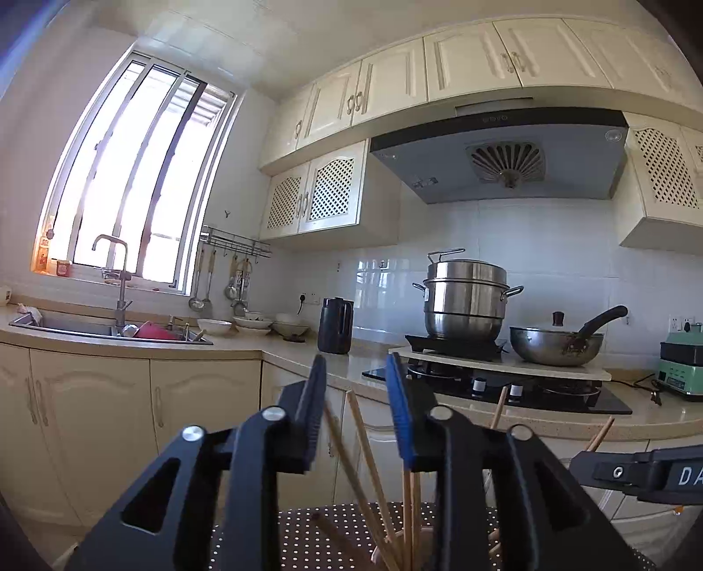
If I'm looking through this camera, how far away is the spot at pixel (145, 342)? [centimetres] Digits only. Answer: 66
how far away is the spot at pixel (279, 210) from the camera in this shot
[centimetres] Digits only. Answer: 148
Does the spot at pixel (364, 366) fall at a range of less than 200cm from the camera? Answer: Yes
